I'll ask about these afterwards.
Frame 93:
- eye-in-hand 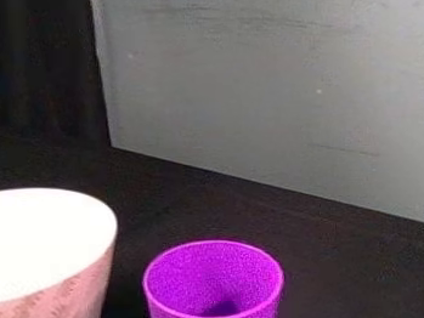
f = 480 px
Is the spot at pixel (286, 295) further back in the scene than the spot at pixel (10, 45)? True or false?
False
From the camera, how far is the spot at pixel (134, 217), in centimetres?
45.9
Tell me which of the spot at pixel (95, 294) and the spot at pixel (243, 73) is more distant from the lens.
spot at pixel (243, 73)
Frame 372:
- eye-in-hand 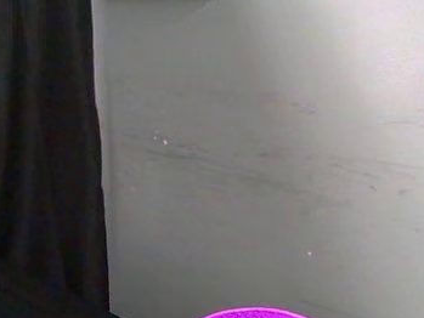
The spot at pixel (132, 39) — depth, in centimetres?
95.3
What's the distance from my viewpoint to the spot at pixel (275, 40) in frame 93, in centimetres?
79.8
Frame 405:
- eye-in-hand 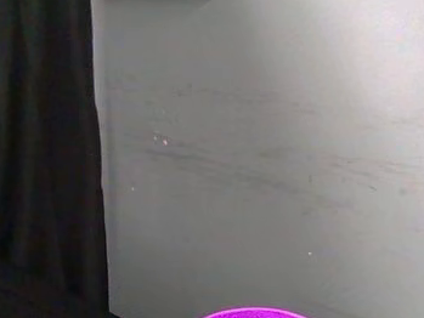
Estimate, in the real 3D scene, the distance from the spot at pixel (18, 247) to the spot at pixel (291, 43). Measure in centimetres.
67.3
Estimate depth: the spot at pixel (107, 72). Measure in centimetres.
100.9
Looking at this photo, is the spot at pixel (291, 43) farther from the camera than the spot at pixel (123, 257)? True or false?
False
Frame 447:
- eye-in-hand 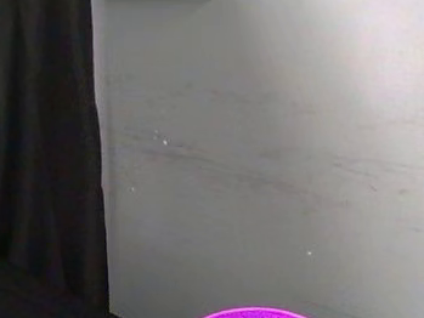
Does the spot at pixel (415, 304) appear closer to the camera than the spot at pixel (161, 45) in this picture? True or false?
True
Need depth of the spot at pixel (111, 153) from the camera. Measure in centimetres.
104.0
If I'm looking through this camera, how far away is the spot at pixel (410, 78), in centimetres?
66.7
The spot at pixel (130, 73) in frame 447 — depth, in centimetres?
96.9
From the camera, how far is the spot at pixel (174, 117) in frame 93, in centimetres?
96.9
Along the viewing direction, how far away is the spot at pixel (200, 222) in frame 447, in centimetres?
92.6
